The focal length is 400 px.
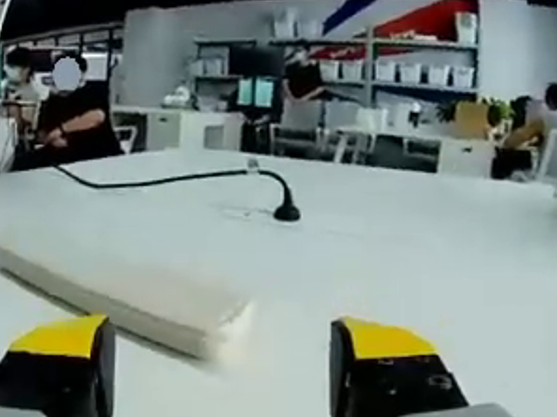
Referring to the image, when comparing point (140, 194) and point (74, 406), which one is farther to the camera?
point (140, 194)

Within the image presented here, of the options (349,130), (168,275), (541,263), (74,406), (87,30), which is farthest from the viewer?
(87,30)

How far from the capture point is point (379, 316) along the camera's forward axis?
30.5cm

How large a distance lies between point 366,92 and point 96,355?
16.802 ft

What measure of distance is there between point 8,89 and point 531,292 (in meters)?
3.000

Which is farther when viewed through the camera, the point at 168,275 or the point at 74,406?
the point at 168,275

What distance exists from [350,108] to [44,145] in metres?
3.553

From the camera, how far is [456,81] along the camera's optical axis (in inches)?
175.90

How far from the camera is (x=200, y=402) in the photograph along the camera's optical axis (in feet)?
0.647

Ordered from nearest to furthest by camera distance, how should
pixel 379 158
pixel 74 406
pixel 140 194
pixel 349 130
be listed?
1. pixel 74 406
2. pixel 140 194
3. pixel 349 130
4. pixel 379 158

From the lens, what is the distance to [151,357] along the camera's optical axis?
0.751 ft

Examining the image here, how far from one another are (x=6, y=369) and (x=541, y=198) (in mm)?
935

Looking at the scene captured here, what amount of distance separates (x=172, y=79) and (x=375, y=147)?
10.004ft

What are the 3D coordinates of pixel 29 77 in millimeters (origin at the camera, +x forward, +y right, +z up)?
(2467, -1894, 953)

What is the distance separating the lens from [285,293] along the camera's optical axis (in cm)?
33.6

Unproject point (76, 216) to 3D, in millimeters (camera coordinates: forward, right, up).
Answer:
(469, -260, -18)

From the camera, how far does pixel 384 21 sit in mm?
4708

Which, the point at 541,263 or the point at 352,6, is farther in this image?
the point at 352,6

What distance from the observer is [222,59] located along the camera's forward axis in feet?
17.038

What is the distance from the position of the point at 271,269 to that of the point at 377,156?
3.681m

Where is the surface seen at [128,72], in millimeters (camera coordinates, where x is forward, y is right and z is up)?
(4990, -2069, 1875)

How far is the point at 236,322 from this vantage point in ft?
0.807

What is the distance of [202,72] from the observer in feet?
17.073
